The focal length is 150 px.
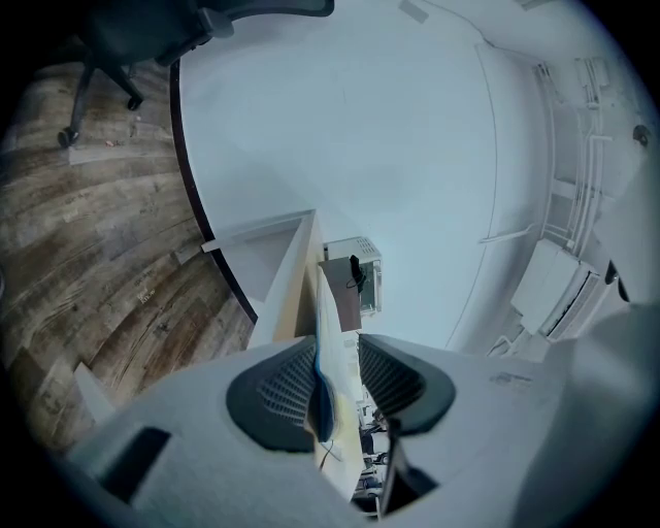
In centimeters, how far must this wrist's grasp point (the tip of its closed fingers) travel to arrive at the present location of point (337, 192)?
78.4

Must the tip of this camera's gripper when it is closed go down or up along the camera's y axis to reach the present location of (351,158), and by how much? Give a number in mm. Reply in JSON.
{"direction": "up", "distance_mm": 573}

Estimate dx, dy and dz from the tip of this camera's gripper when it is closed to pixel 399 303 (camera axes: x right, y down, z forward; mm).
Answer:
(545, 292, 1087)

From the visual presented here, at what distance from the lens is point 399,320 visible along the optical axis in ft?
4.279

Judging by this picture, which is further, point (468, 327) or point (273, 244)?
point (468, 327)

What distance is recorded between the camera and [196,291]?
26.06 inches

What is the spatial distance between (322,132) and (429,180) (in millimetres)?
645

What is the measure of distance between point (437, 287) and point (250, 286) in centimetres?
144.0

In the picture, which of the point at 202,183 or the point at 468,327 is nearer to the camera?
the point at 202,183

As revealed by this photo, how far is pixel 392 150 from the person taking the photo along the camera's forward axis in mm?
678

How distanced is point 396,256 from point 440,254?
369 millimetres

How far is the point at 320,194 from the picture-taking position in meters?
0.772

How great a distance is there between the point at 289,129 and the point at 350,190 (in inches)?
17.14

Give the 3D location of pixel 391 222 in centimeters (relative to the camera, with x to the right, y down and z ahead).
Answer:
(34.8, -23.3, 86.9)

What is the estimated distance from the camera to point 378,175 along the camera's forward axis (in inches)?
29.22

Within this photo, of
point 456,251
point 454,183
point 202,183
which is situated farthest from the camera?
point 456,251

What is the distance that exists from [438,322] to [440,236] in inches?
39.85

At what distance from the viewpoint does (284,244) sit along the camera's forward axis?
0.844 metres

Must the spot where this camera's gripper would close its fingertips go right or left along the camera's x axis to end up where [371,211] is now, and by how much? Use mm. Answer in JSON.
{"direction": "right", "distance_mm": 213}

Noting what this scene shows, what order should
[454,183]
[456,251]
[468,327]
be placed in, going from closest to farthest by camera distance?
1. [454,183]
2. [456,251]
3. [468,327]

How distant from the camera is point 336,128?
0.619 m

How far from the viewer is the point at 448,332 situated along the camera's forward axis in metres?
1.534

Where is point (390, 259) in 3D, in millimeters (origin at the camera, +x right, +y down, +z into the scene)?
(384, -16, 991)

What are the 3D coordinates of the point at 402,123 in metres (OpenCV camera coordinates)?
(0.366, -0.721, 0.607)

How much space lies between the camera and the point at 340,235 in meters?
0.889

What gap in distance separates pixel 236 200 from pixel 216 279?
0.489m

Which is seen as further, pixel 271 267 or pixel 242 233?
pixel 271 267
